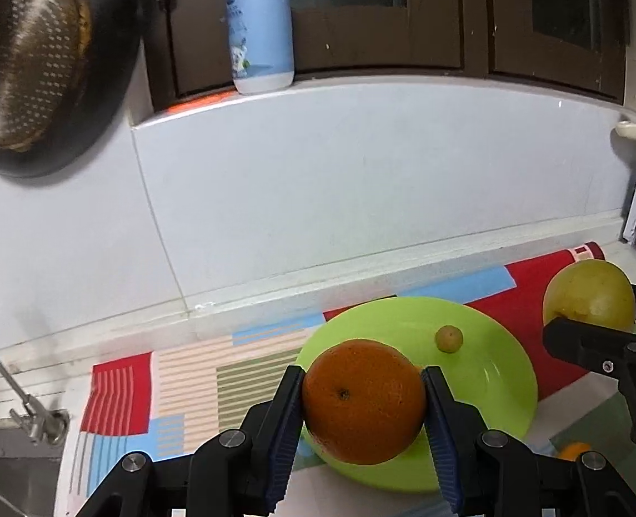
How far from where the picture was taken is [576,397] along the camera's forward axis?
0.230 m

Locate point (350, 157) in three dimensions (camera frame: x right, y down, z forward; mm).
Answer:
(29, -99, 321)

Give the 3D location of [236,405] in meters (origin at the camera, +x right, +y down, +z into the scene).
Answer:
(-0.079, 0.135, 0.292)

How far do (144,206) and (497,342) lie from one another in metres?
0.367

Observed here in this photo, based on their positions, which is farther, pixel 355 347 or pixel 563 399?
pixel 563 399

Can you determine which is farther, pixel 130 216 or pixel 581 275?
pixel 130 216

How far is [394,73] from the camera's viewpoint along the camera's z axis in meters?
0.338

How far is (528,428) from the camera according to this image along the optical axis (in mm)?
203

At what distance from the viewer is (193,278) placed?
0.345 meters

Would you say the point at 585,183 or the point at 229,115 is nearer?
the point at 229,115

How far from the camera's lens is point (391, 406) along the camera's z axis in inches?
3.47

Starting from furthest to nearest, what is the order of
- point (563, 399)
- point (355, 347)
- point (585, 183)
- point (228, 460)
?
point (585, 183) > point (563, 399) > point (355, 347) > point (228, 460)

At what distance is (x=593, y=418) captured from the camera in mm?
204

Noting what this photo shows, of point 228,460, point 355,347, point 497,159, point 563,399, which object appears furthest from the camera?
point 497,159

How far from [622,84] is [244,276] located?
0.732 metres

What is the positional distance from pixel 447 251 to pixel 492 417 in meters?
0.215

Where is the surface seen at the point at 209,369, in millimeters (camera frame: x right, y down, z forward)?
(-116, 113, 332)

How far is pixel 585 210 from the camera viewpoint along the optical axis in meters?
0.421

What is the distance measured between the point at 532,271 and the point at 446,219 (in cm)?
14.5

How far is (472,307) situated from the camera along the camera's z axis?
14.07 inches

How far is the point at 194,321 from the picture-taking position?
35.3 cm

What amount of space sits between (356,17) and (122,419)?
1.611ft

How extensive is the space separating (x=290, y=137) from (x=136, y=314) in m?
0.253
